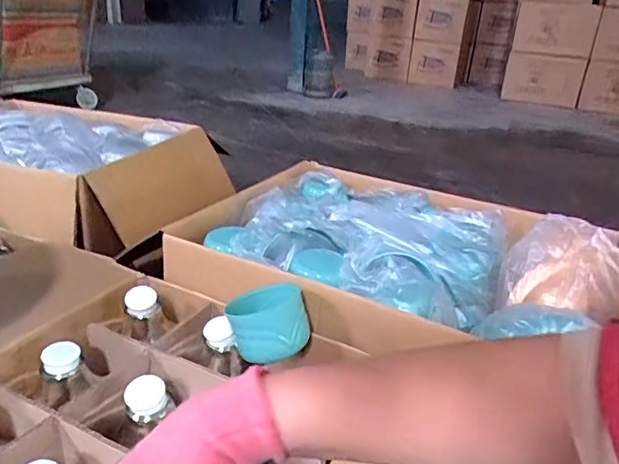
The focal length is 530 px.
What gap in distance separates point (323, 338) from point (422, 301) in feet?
0.475

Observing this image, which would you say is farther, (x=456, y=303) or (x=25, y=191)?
(x=25, y=191)

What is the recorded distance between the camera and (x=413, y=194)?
1.044 m

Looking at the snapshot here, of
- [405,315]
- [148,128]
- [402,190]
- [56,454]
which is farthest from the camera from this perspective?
[148,128]

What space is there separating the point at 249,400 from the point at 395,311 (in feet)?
1.475

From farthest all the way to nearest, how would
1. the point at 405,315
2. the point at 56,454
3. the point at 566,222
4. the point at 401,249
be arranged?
the point at 401,249 → the point at 566,222 → the point at 405,315 → the point at 56,454

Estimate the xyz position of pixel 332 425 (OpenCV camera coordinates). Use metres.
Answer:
(0.012, 0.098, 0.268)

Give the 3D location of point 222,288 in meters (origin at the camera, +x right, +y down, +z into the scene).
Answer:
(-0.134, 0.087, 0.815)

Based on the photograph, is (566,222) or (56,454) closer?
(56,454)

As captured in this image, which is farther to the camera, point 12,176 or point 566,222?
point 12,176

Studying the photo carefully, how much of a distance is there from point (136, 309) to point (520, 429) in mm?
627

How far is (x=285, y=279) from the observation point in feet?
2.524

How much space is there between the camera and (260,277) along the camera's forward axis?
2.579 feet

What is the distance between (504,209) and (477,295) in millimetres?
253

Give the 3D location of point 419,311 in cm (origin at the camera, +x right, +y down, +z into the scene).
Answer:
(14.7, 10.6, 70.7)

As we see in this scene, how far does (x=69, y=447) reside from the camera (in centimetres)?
59.0

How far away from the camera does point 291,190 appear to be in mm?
1168

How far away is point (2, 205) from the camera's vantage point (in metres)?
1.140

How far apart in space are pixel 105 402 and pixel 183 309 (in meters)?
0.242

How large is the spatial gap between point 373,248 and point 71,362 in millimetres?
445

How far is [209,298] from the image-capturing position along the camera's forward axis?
0.827m

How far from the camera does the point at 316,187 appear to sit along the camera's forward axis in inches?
45.26

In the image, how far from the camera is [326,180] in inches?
45.21
